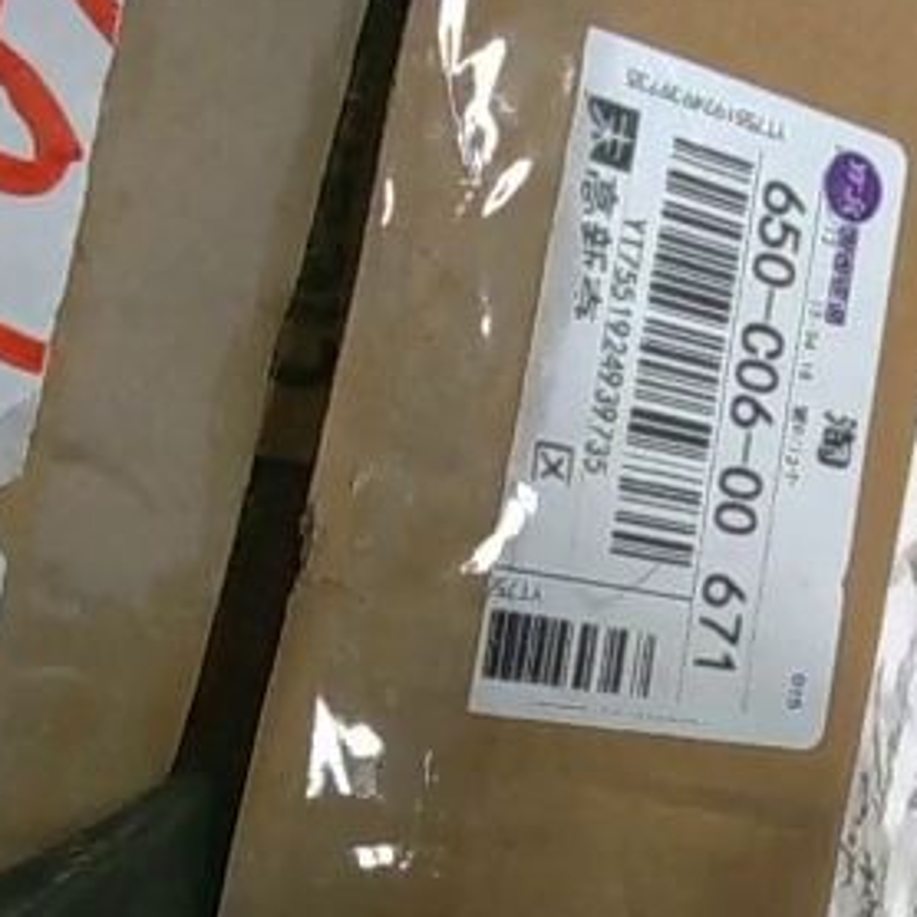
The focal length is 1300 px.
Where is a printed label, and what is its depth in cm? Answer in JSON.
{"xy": [684, 473], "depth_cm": 14.5}
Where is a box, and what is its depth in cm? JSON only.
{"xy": [532, 862], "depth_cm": 13.8}
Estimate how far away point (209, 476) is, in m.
0.124
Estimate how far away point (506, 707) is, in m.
0.136
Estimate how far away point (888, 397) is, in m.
0.157
